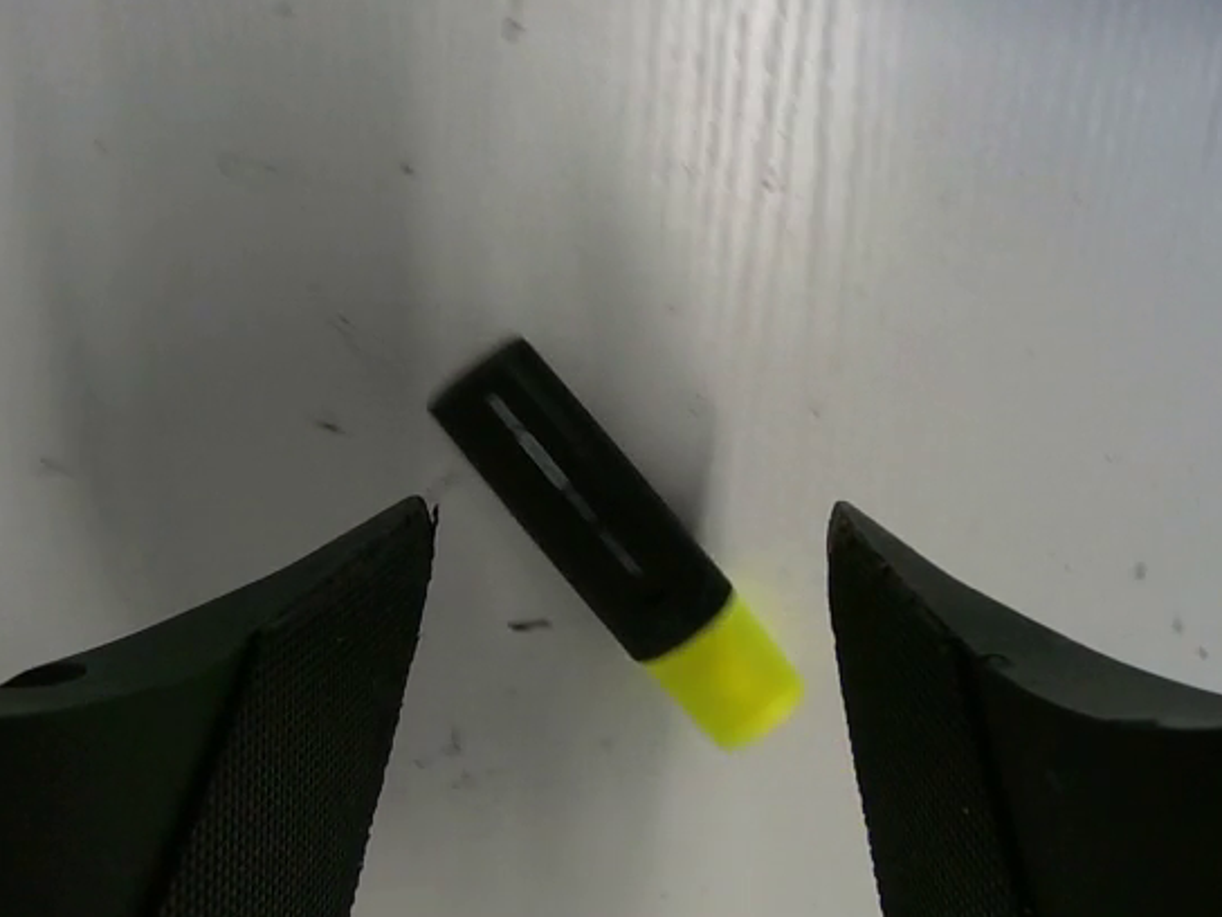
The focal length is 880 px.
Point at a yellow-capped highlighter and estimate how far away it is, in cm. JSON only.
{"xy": [513, 419], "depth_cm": 17.2}
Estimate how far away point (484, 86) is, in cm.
16.3
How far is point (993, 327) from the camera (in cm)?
19.1
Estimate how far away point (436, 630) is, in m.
0.20
